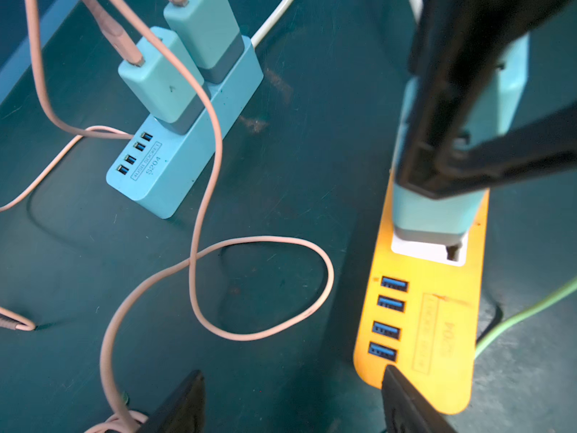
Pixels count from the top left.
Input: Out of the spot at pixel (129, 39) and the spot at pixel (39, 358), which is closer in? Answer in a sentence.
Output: Of the spot at pixel (129, 39) and the spot at pixel (39, 358), the shallower in depth is the spot at pixel (129, 39).
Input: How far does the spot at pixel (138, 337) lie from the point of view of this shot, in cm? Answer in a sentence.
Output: The depth at the spot at pixel (138, 337) is 17.1 centimeters.
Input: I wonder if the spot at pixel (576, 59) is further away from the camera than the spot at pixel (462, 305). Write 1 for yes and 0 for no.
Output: 1
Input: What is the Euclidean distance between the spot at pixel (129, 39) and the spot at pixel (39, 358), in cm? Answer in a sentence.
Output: The spot at pixel (39, 358) lies at a distance from the spot at pixel (129, 39) of about 22.6 centimeters.
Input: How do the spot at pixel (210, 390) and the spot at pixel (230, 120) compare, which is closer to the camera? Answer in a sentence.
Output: Between the spot at pixel (210, 390) and the spot at pixel (230, 120), the one that comes first in depth is the spot at pixel (210, 390).
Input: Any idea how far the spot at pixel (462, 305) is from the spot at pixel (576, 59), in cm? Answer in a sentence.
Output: The spot at pixel (462, 305) and the spot at pixel (576, 59) are 19.4 centimeters apart.
